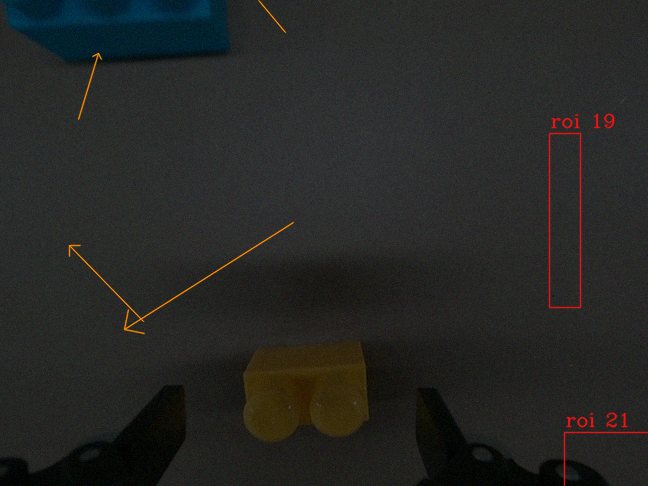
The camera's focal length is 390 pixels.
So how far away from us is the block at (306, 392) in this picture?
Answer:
199 millimetres.
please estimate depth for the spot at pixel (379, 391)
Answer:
233 millimetres.
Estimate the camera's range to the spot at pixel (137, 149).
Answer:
218 millimetres.
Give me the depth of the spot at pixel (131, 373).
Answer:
231 millimetres.
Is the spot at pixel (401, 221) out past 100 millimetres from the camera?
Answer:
Yes.
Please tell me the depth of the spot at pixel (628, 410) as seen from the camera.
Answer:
236 millimetres.
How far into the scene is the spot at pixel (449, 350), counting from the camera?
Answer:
231 millimetres.
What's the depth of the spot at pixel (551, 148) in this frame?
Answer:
220 millimetres.
